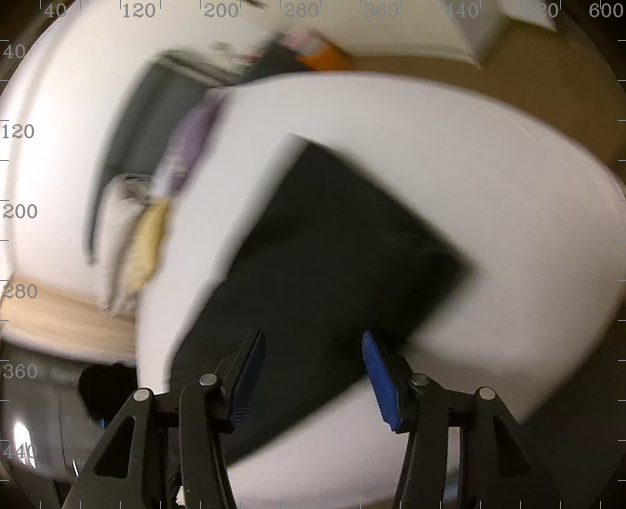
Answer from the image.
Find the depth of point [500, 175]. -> 106 mm
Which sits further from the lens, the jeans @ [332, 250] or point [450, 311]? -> The jeans @ [332, 250]
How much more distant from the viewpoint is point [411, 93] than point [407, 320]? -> 35 mm
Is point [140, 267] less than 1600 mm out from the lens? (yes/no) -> Yes
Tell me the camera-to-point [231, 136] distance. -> 563 mm
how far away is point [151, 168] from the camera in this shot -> 1625 mm
